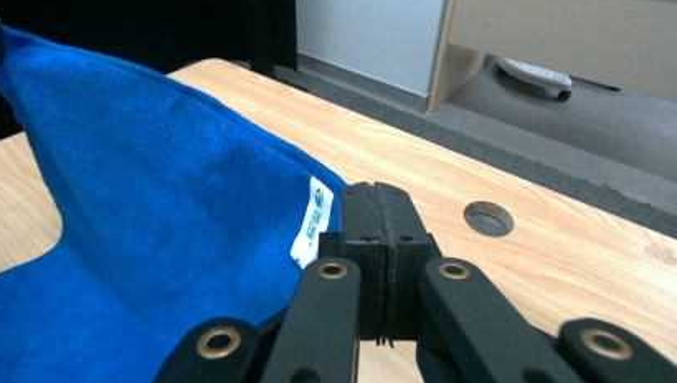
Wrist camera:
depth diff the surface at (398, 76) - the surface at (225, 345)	156.7cm
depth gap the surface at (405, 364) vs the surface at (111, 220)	6.0cm
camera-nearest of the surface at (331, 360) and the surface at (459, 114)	the surface at (331, 360)
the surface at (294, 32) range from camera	154.9cm
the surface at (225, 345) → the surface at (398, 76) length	168.5cm
